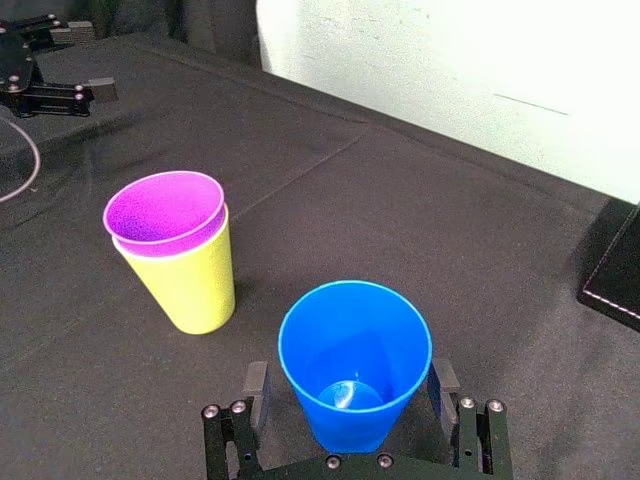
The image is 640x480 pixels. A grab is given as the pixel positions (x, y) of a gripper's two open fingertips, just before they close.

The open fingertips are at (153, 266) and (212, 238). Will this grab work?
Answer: No

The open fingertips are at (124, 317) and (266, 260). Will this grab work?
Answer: No

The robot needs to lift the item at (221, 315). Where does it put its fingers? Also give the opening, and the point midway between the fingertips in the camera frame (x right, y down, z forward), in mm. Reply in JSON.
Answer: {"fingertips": [[103, 267], [247, 220]], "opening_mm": 85, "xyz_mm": [-86, -2, 234]}

